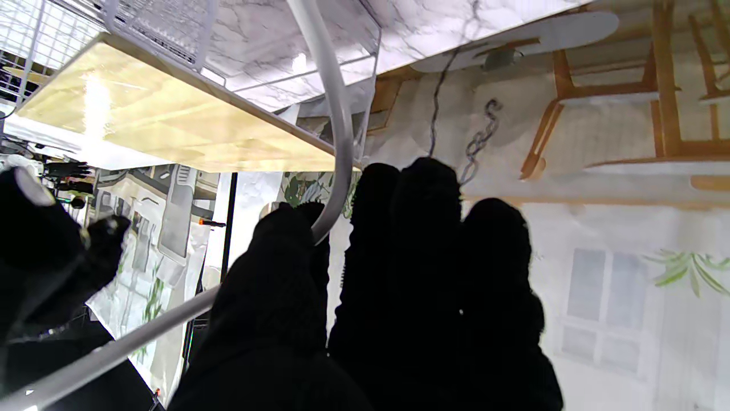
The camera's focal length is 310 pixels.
is the spot at (84,240) nearer to camera compared to the spot at (689,347)

Yes.

is the spot at (104,135) nearer to camera compared to the spot at (551,95)

Yes.

is the spot at (652,216) nearer to camera compared to the spot at (169,365)

Yes.

distance from camera to the spot at (114,180)? (in inches) Reply in plain English.

The distance from the camera to the spot at (114,180) comes out to 102.1 in.

I'd like to know the distance between the spot at (84,240) and the spot at (169,365). (in inches) Reply in plain English.

Between the spot at (84,240) and the spot at (169,365), the distance is 63.6 in.

What's the spatial distance between the spot at (652,216) and the spot at (114,180)? (in inches) Reply in plain English.

Taking depth into account, the spot at (652,216) and the spot at (114,180) are 129.2 in apart.

